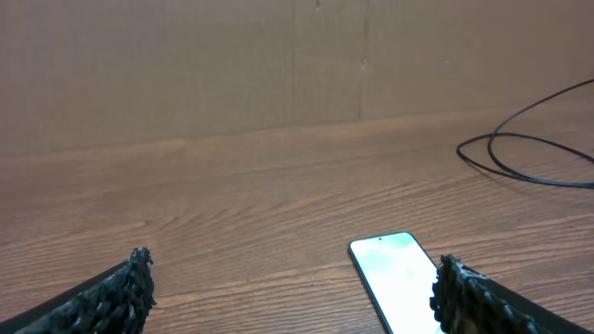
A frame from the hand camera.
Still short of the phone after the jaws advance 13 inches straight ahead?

No.

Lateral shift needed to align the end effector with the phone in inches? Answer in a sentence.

That's 4 inches to the right.

